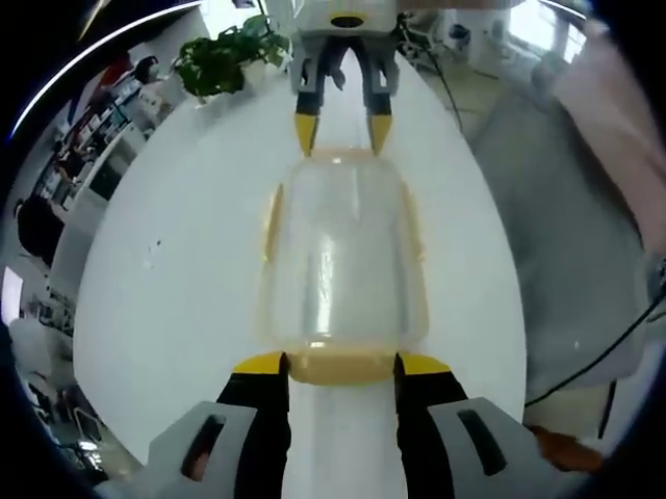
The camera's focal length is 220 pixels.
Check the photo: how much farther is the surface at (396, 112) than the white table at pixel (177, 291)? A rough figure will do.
110 millimetres
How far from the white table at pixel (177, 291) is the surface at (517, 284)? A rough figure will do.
493 millimetres
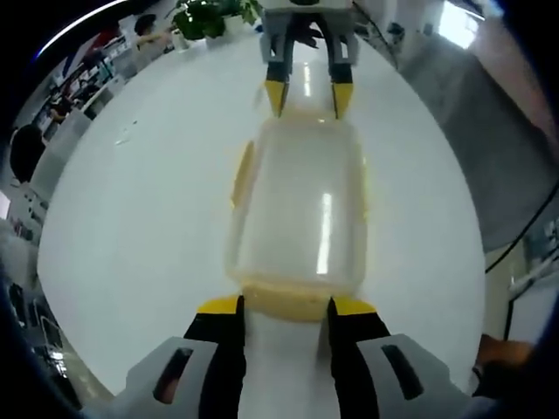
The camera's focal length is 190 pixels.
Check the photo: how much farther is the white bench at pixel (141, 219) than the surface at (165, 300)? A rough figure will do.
39 millimetres
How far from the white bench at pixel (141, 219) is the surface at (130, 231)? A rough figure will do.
23 millimetres
